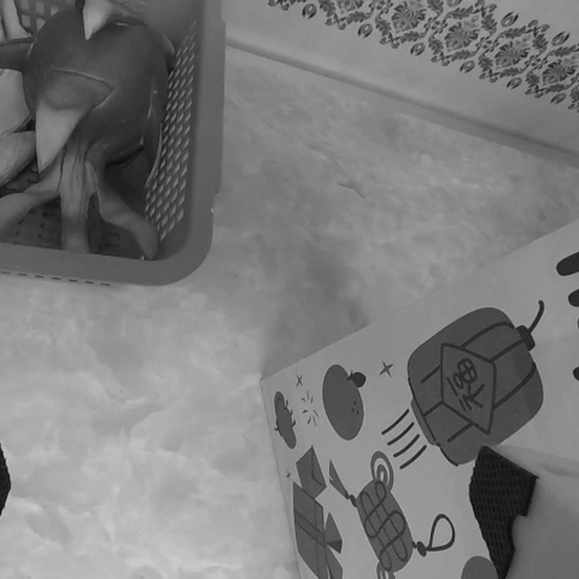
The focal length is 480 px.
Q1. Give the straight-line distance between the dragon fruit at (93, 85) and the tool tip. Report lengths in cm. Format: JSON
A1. {"estimate_cm": 26.6}

